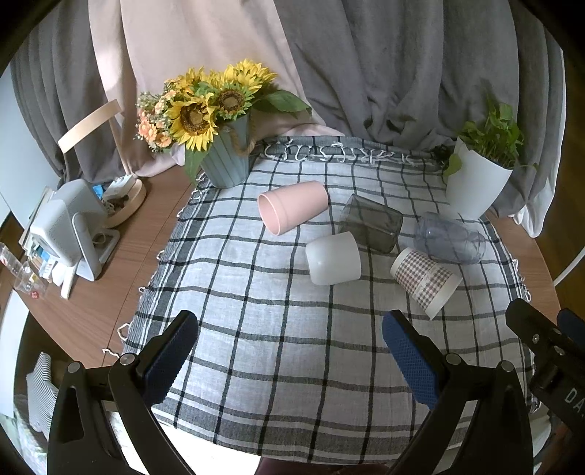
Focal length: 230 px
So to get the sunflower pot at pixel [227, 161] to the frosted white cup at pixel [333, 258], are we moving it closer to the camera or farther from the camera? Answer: closer
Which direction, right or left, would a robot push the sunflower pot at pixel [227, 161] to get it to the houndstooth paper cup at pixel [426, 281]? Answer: right
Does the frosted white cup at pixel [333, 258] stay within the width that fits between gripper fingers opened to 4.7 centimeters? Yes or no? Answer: no
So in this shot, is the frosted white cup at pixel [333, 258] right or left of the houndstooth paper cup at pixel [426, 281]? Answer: left
